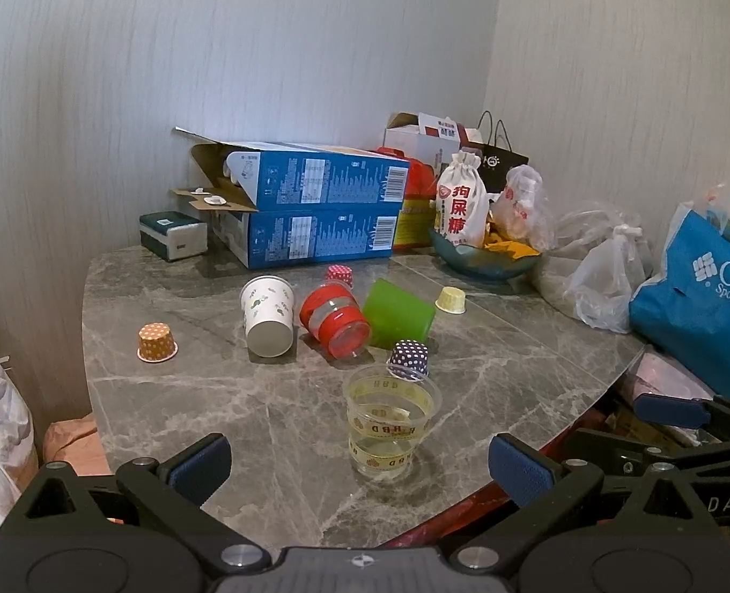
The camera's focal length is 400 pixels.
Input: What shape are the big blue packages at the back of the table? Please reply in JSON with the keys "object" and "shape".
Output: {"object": "blue packages", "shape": "rectangular box"}
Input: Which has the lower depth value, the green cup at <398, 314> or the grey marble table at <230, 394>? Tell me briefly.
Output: It looks like the grey marble table is nearer.
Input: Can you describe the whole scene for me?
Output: A grey marble-patterned table holds a scattering of cups, including clear, green, red and white ones, along with small patterned paper baking cups. Behind them are blue cardboard boxes, a bowl of snacks and several bags, set against pale walls. Parts of a dark gripper show along the bottom of the view.
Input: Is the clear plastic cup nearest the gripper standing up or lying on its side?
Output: Standing upright
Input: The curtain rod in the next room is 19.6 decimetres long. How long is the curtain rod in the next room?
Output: 19.6 decimetres
